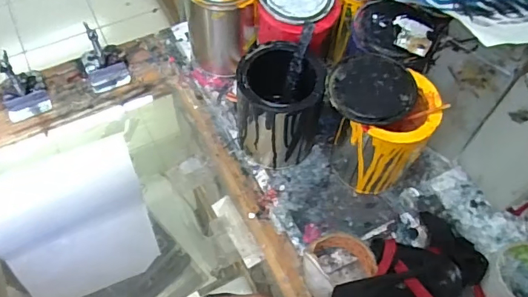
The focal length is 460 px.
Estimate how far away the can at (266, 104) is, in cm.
62.0
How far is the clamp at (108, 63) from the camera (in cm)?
73.2
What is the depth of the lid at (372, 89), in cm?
55.1
